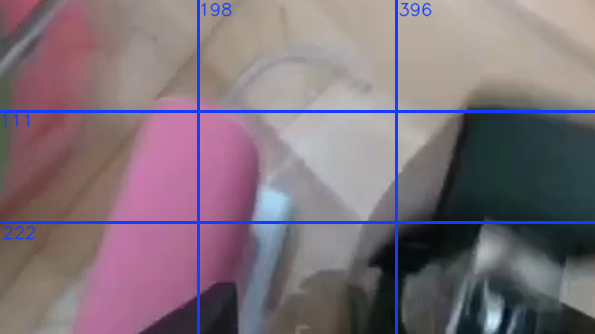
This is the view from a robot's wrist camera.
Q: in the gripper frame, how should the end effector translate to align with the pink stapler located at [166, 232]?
left 4.1 centimeters, up 1.1 centimeters
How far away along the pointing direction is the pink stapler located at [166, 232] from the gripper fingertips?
0.9 centimeters
